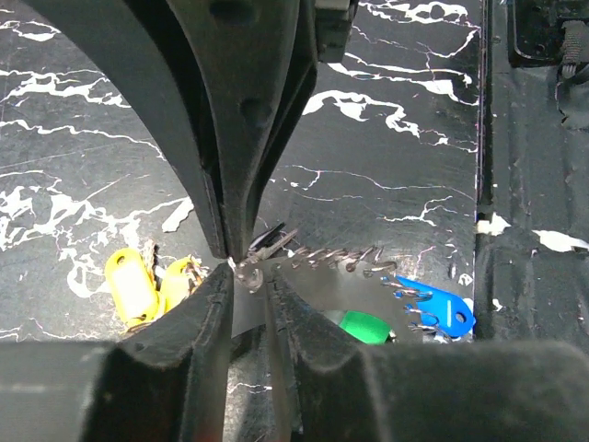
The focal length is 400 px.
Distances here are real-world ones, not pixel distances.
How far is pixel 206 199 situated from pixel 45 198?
167 millimetres

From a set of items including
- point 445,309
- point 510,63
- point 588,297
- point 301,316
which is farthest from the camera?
point 510,63

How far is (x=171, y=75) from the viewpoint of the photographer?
0.086 metres

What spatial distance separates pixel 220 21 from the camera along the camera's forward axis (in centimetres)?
6.9

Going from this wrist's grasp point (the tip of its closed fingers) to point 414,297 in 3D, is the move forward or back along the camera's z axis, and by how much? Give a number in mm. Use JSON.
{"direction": "forward", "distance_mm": 34}

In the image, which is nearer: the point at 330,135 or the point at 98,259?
the point at 98,259

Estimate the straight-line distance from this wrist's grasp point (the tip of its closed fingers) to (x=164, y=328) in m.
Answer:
0.066

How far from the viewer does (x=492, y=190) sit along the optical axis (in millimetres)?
244

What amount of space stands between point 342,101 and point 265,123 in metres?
0.184

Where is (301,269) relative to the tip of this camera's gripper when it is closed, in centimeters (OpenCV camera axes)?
(2.0, 0.1, 1.9)

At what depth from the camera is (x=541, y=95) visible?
0.277 m

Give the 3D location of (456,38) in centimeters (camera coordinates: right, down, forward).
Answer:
(11.6, -13.2, 29.9)

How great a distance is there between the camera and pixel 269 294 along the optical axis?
0.114 meters

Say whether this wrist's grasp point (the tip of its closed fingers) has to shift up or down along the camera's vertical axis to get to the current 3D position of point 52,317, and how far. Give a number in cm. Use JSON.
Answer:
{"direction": "down", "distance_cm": 3.3}

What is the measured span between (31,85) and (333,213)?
246 millimetres

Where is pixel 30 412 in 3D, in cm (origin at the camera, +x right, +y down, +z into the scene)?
(-2.0, 1.4, 2.8)

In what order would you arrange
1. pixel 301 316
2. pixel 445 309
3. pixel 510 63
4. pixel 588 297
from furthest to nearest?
pixel 510 63
pixel 588 297
pixel 445 309
pixel 301 316

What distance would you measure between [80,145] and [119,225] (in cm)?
7.2

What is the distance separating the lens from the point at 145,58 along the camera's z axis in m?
0.081

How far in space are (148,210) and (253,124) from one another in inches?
6.06

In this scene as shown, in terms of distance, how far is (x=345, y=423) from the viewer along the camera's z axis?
0.039m

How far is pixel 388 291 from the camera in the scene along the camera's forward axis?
17.4cm

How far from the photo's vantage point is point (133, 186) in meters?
0.239

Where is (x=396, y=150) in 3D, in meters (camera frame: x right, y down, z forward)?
(0.062, -0.043, 0.253)

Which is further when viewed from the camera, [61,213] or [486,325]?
[61,213]

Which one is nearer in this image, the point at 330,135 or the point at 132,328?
the point at 132,328

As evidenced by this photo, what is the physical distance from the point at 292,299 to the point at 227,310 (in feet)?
0.072
